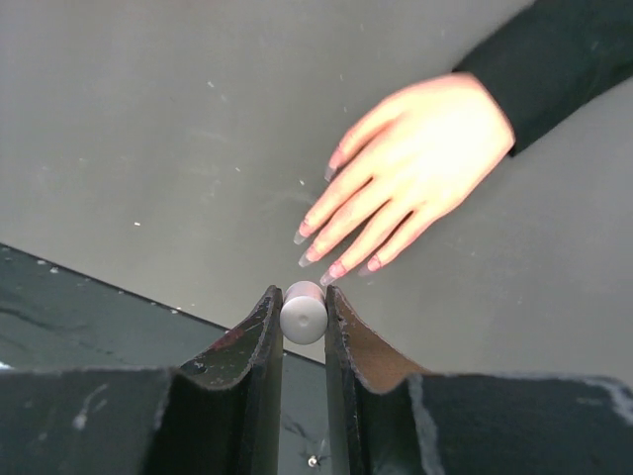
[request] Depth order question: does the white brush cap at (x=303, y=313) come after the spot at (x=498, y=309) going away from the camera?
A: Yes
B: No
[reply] B
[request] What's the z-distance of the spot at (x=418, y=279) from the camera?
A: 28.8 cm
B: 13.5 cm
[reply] A
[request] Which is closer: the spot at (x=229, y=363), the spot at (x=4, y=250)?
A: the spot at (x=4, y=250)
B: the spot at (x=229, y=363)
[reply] B
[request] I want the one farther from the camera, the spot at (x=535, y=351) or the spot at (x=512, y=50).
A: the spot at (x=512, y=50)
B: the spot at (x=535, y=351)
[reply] B
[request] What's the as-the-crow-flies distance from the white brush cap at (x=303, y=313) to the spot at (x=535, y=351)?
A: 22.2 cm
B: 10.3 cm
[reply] A
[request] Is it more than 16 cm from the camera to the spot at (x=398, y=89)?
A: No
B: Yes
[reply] B
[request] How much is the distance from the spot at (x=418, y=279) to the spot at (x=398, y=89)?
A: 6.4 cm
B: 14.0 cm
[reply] B
